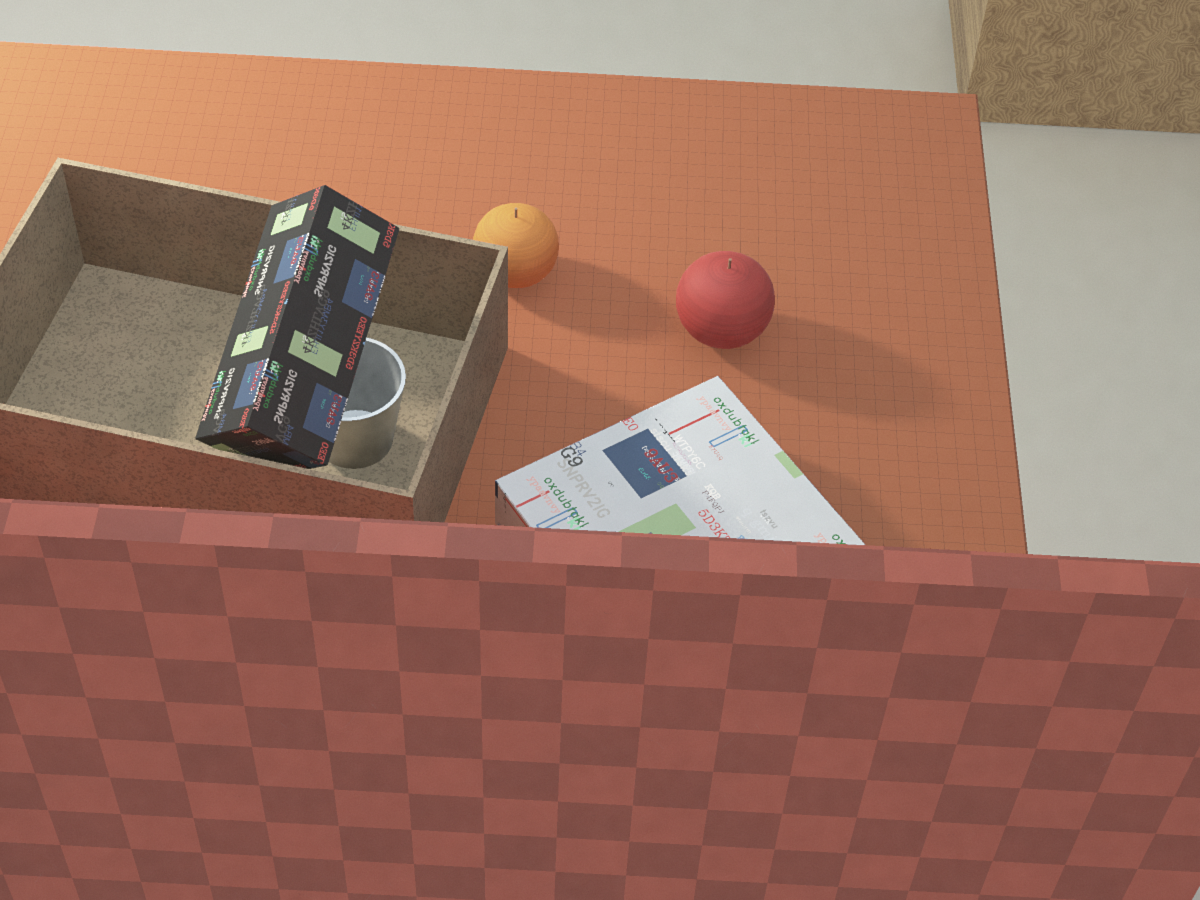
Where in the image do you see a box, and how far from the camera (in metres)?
(299, 330), 1.502 metres

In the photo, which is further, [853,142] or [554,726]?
[853,142]

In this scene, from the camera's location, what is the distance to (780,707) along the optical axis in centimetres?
102.8

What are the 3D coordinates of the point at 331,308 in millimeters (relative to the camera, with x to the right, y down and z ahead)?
(-199, -105, 1522)

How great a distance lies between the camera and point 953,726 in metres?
1.035

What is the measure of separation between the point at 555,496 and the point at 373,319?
0.902 ft

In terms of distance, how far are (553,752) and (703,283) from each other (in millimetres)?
688

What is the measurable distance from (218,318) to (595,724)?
0.794m

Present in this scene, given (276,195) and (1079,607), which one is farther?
(276,195)

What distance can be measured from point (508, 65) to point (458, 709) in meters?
2.258

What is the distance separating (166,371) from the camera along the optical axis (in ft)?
5.552

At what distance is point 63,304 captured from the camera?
1735 mm

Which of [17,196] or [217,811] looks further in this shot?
[17,196]

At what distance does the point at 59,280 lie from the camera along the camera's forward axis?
5.644 feet

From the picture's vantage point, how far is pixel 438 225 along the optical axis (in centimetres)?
181.3

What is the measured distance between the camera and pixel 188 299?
174.4cm

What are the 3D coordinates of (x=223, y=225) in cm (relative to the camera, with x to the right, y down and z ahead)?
(-30.8, -18.4, 168.6)

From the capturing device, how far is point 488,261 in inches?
64.69
